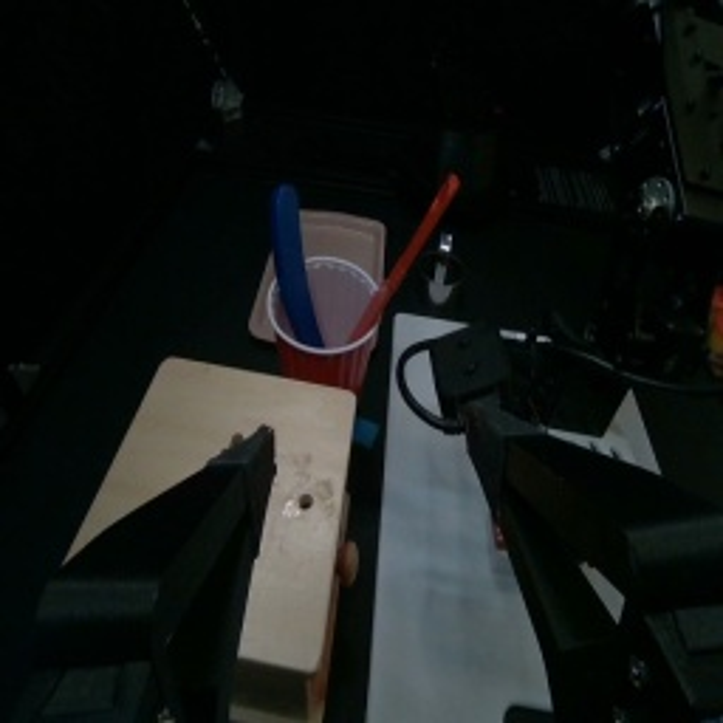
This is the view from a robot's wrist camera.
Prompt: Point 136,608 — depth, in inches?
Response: Estimated at 2.7 in.

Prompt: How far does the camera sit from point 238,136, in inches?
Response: That's 28.9 in.

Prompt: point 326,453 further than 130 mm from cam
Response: Yes

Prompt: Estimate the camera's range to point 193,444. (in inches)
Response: Roughly 11.0 in from the viewpoint.

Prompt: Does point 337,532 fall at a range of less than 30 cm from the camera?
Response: Yes

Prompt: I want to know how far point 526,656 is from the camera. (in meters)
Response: 0.323 m, roughly.

